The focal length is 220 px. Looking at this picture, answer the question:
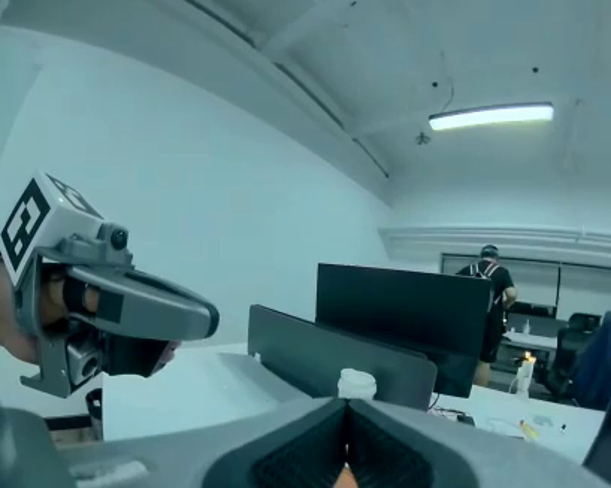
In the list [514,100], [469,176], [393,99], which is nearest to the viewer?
[514,100]

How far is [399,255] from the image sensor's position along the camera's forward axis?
3623 mm

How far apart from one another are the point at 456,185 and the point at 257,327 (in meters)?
3.514

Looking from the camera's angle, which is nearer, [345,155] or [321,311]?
[321,311]

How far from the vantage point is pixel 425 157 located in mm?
3398

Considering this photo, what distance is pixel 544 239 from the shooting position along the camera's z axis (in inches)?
74.55

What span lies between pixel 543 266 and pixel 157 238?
14.214ft

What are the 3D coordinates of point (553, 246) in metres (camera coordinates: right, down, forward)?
(3.268, -0.124, 1.953)

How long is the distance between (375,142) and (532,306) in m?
3.473

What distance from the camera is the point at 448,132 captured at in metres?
2.688

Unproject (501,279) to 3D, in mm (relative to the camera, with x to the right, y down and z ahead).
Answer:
(1791, 270, 1587)

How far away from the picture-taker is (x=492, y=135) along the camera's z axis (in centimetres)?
235.3

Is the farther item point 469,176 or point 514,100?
point 469,176

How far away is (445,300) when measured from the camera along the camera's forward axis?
21.47 inches

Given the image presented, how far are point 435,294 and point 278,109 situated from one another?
2.501m

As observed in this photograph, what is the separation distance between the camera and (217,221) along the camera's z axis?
69.64 inches

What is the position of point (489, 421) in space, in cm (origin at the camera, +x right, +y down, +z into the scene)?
(57.3, 55.8, 42.8)

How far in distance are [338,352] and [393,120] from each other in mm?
2936

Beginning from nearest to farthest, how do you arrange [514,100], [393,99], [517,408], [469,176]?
[517,408], [514,100], [393,99], [469,176]

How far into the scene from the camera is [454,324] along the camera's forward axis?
20.34 inches

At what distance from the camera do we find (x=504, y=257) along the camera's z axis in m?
2.543

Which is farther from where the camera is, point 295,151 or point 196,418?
point 295,151

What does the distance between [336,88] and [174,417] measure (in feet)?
10.997
